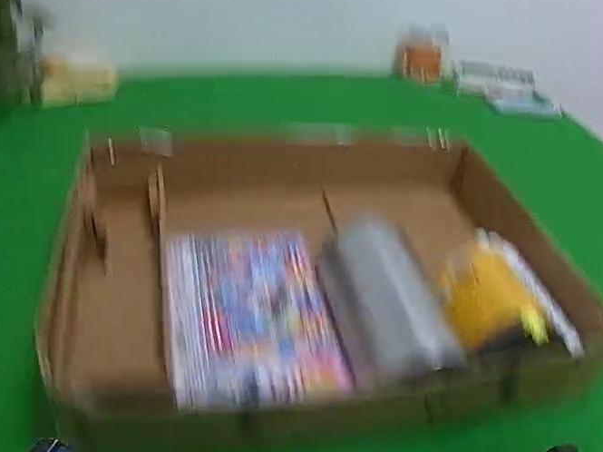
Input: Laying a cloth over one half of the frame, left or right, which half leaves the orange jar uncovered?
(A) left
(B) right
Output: (A) left
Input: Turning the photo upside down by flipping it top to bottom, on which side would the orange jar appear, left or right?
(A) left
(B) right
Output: (B) right
